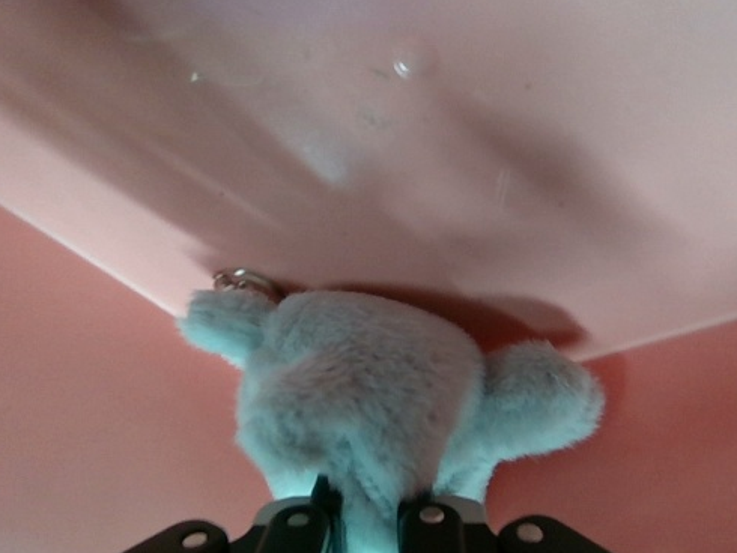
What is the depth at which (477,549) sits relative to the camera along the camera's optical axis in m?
0.11

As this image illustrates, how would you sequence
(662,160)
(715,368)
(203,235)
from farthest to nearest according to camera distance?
(203,235), (715,368), (662,160)

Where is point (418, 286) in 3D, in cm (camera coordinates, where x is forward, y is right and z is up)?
(17.0, 1.5, -0.3)

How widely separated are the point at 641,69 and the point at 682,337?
0.08 meters

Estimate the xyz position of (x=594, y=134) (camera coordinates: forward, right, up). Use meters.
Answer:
(0.116, 0.047, 0.029)

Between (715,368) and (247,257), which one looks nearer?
(715,368)

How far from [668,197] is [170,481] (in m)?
0.18

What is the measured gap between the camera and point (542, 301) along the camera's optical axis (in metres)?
0.16

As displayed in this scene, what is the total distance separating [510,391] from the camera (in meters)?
0.13

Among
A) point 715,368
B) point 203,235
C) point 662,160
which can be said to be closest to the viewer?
point 662,160

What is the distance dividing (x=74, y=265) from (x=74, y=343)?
2.7cm

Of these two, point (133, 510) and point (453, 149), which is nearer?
point (453, 149)

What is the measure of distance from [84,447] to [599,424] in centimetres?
16.2

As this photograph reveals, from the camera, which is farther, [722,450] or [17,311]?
[17,311]

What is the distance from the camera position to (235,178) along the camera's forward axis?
15.7 centimetres

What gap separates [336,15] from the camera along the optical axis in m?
0.11

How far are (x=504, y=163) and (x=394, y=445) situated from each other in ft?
0.21

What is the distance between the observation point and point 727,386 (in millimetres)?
141

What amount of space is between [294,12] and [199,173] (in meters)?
0.06

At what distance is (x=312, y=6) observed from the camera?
113 mm

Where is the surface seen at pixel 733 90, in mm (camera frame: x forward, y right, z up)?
(101, 68, 34)

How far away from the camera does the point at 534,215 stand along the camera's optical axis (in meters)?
0.14

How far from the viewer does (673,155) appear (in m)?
0.11
